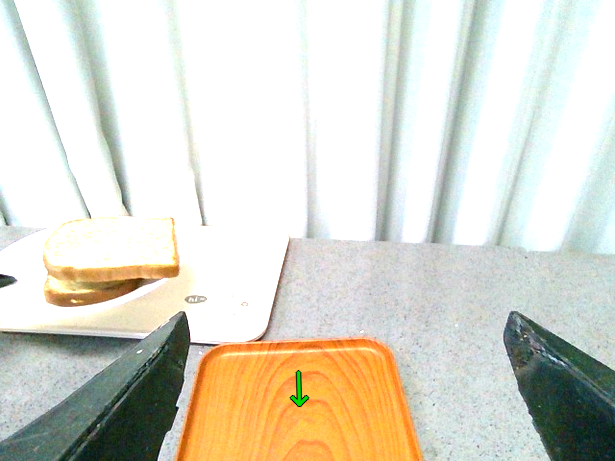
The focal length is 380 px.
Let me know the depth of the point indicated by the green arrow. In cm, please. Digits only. 39.3
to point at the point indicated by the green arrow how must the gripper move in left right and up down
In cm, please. left 1.7 and down 27.9
